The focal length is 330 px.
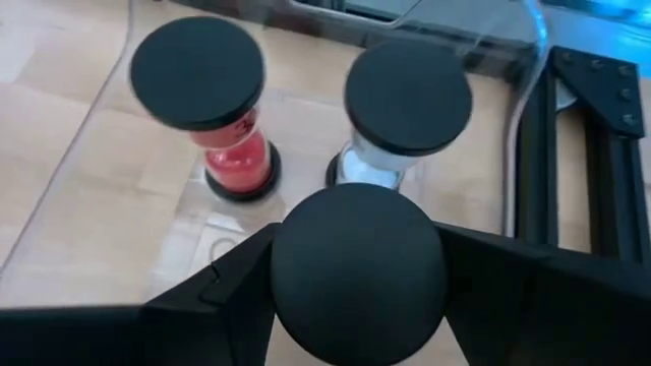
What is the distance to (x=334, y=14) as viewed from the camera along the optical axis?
23.6cm

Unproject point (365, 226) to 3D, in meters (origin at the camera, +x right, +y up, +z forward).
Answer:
(0.011, -0.012, 0.086)

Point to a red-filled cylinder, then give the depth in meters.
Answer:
(209, 113), 0.110 meters

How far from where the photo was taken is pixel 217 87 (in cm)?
11.3

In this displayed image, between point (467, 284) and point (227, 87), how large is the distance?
94 mm

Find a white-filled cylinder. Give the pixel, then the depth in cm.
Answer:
(406, 113), 11.3 cm

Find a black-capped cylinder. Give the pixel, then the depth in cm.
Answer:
[355, 273], 8.2 cm

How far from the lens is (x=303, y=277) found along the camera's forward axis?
0.268 feet

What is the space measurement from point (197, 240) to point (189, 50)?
11.7cm

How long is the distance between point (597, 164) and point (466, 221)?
0.336 ft

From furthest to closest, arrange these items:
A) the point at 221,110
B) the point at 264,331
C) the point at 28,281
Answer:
the point at 28,281
the point at 221,110
the point at 264,331

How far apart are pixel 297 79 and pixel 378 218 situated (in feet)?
0.575

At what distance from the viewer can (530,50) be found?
0.778 feet

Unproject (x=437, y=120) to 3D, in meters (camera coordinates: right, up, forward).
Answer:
(0.039, 0.021, 0.113)

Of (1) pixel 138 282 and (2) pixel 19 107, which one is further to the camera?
(2) pixel 19 107

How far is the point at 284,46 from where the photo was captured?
0.813 feet

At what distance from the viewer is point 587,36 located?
268mm

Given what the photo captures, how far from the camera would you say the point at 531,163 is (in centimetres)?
20.8

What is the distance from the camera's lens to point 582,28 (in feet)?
0.888
